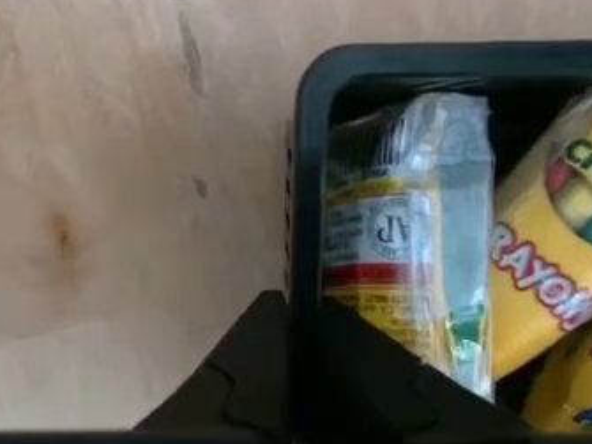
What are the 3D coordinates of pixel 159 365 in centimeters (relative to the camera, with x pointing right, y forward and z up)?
(-3.3, 13.5, -3.4)

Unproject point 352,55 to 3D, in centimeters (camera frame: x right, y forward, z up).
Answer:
(0.8, 8.4, 2.4)

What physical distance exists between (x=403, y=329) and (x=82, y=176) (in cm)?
7.0

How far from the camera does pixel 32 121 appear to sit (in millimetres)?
108

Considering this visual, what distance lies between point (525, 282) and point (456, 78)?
0.041 m

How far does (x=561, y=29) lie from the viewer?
0.157 m

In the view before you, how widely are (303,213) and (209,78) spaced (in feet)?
0.160

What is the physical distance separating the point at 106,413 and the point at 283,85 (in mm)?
87

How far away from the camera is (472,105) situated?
104mm

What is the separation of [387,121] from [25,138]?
0.229 feet

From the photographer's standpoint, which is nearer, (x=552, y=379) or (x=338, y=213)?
(x=338, y=213)

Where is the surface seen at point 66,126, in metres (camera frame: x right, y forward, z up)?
(-0.047, 0.111, 0.019)

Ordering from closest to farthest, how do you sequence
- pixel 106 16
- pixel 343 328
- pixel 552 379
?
pixel 343 328
pixel 106 16
pixel 552 379

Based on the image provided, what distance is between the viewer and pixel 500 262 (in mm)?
110

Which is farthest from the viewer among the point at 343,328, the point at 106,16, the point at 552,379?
the point at 552,379

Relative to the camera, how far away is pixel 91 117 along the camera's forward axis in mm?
112

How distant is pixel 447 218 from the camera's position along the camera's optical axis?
102 millimetres

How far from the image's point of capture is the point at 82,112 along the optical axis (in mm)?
112

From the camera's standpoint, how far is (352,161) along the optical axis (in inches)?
4.12

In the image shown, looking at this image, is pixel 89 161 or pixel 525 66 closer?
pixel 525 66

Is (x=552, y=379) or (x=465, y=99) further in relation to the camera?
(x=552, y=379)

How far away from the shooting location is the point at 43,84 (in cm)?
10.7

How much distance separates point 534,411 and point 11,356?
4.53 inches
